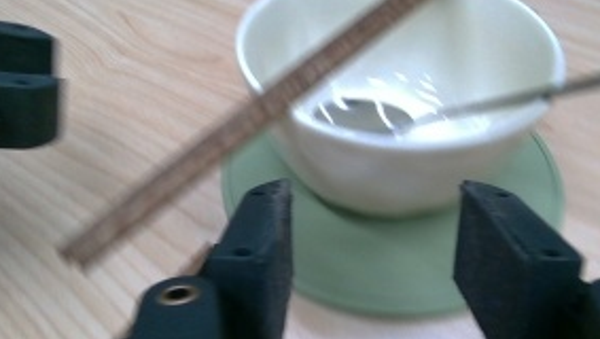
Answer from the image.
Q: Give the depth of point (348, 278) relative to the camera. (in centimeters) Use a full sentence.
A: Measured from the camera, point (348, 278) is 17.7 centimeters away.
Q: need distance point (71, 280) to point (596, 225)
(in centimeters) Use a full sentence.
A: Point (596, 225) lies at a distance from point (71, 280) of about 22.4 centimeters.
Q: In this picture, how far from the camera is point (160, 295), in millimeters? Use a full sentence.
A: The range from the camera to point (160, 295) is 68 millimeters.
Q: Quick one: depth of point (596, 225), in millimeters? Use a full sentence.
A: The camera sees point (596, 225) at a depth of 192 millimeters.
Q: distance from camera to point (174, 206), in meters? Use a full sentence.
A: Point (174, 206) appears at a camera distance of 0.212 meters.
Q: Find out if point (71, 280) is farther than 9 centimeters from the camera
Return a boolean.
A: True
